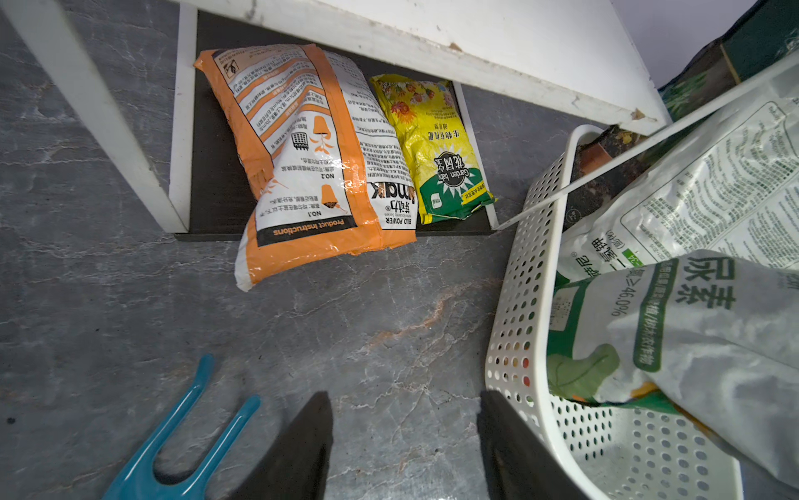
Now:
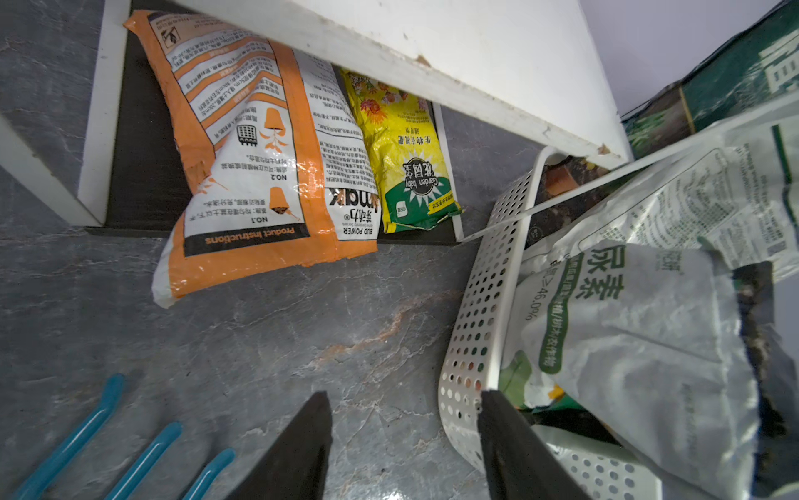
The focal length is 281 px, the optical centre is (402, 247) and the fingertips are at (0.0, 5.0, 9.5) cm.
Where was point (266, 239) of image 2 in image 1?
[321, 230]
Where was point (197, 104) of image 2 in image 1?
[255, 122]
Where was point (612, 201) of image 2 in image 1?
[654, 171]
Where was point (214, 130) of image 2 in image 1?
[270, 142]
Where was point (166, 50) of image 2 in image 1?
[228, 80]
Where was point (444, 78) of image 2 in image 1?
[475, 60]
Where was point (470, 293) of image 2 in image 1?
[510, 278]
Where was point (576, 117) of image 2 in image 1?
[605, 84]
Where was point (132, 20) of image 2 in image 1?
[200, 60]
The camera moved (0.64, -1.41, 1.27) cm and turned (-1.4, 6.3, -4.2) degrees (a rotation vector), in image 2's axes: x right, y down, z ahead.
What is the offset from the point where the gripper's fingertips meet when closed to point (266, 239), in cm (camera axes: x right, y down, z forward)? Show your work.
Match in image 1: (321, 230)
Lens distortion: small
Corrected for the turn = (321, 230) rotated by (1.4, -6.3, 4.2) degrees = (288, 215)
Parallax in y = 215 − 239 = -24 px
Pixels from centre = 215 − 247 = -32 px
Depth = (focal length × move down − pixels from centre × move ahead) / parallax = (281 × (-1.41) − (-32) × 1.27) / (-24) = (-396.21 − (-40.64)) / (-24) = -355.57 / (-24) = 14.8 cm
Right of the camera = (x − centre x) × depth / focal length = (266 − 402) × 14.8 / 281 = -7.2 cm
Down from the camera = (y − centre y) × depth / focal length = (239 − 247) × 14.8 / 281 = -0.4 cm
Offset = (right, down, depth) − fingertips = (-7.2, -0.4, 14.8) − (0.0, 5.0, 9.5) = (-7.2, -5.4, 5.3) cm
Between the fingers? no
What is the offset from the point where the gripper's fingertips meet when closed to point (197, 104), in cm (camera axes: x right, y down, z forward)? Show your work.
Match in image 1: (255, 122)
Lens distortion: small
Corrected for the turn = (255, 122) rotated by (1.4, -6.3, 4.2) degrees = (222, 93)
Parallax in x = 222 − 197 = 25 px
Pixels from centre = 222 − 402 = -180 px
Depth = (focal length × move right − pixels from centre × move ahead) / parallax = (281 × 0.64 − (-180) × 1.27) / 25 = (179.84 − (-228.6)) / 25 = 408.44 / 25 = 16.3 cm
Right of the camera ≈ -11.9 cm
Down from the camera ≈ -7.8 cm
Offset = (right, down, depth) − fingertips = (-11.9, -7.8, 16.3) − (0.0, 5.0, 9.5) = (-11.9, -12.8, 6.8) cm
Between the fingers? no
